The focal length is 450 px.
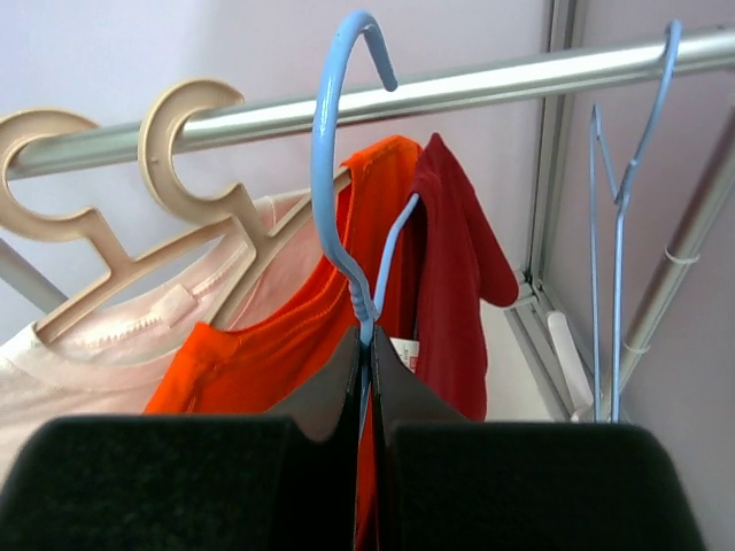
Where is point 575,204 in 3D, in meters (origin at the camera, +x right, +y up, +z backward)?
(0.274, 0.099, -0.603)

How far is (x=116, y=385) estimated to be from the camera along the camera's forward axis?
33.9 cm

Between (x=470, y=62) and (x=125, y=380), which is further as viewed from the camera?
(x=470, y=62)

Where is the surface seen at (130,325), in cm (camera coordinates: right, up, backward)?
(-18.5, -3.6, -34.0)

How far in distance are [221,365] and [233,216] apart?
95 millimetres

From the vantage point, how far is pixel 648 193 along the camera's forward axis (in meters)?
0.44

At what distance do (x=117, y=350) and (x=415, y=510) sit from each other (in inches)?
14.33

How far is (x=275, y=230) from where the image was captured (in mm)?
310

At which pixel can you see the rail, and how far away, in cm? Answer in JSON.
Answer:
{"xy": [482, 86], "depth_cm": 21.5}

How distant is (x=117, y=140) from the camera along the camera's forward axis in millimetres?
236

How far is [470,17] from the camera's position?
46.6cm

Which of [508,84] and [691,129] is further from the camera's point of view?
[691,129]

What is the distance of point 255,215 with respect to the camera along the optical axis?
0.29 meters

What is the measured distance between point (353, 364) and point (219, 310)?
0.21 metres

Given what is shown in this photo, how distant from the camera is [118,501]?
0.03 m

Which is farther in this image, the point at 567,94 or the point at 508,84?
the point at 567,94

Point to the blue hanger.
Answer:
(322, 161)

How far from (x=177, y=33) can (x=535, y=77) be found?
36.1 centimetres

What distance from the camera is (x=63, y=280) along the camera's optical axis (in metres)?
0.60
